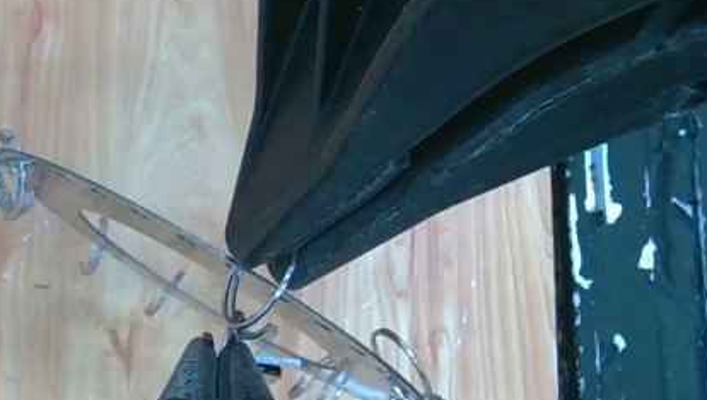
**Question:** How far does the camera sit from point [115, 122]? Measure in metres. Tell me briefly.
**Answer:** The camera sees point [115, 122] at a depth of 0.341 metres.

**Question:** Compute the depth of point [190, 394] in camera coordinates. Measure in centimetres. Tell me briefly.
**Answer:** The camera sees point [190, 394] at a depth of 10.7 centimetres.

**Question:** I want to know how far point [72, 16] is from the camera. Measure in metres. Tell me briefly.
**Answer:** The distance between the lens and point [72, 16] is 0.347 metres.

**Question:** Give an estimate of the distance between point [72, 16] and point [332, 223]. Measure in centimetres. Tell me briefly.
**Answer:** Point [72, 16] and point [332, 223] are 27.6 centimetres apart.

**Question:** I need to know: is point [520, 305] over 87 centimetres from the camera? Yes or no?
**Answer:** no

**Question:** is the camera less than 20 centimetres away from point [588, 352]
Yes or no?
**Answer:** no

